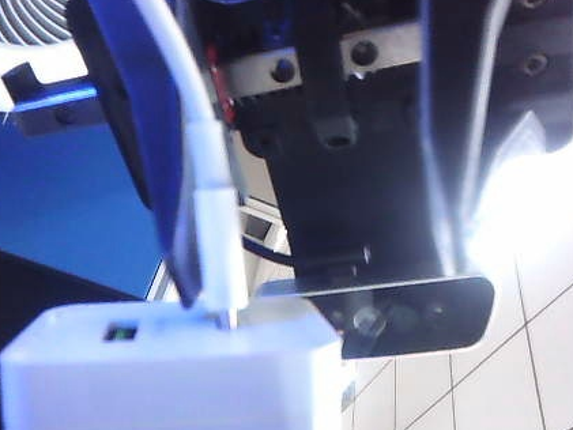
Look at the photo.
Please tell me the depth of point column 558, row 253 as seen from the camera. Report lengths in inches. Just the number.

117.1

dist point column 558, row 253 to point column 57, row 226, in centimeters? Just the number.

280.4

